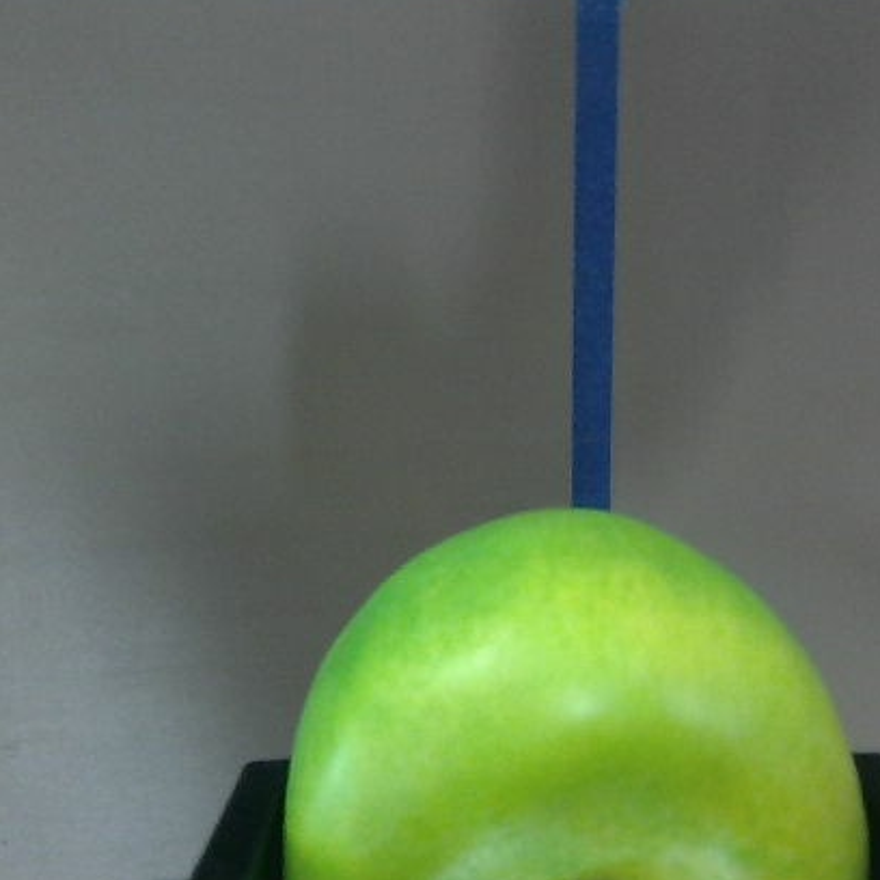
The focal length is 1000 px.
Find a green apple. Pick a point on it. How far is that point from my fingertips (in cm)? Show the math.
Where the fingertips would meet: pixel (560, 789), depth ≈ 16.0 cm
Green apple: pixel (570, 740), depth ≈ 12.2 cm
Forward = object depth - fingertip depth = 12.2 - 16.0 = -3.8 cm
Right of the fingertips ≈ -0.2 cm
Down from the fingertips ≈ -2.0 cm
Straight-line distance = √(forward² + right² + down²) = √((-3.8)² + (-0.2)² + (-2.0)²) = 4.3 cm
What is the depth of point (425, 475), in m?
0.238
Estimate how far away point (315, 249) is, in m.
0.221
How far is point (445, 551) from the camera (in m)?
0.149
